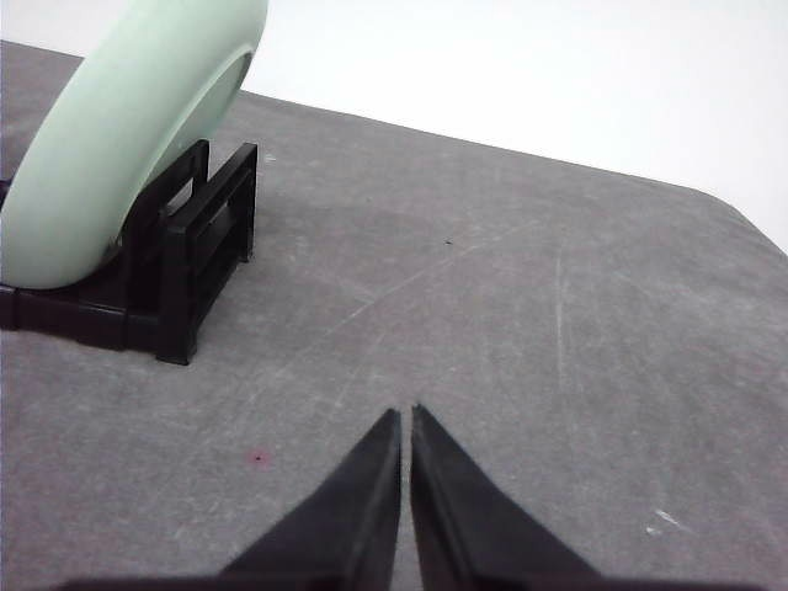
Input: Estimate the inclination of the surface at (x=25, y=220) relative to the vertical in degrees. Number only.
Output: 11
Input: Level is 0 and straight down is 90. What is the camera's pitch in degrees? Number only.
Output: 33
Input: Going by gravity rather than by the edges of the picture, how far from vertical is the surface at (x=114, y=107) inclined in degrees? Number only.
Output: 5
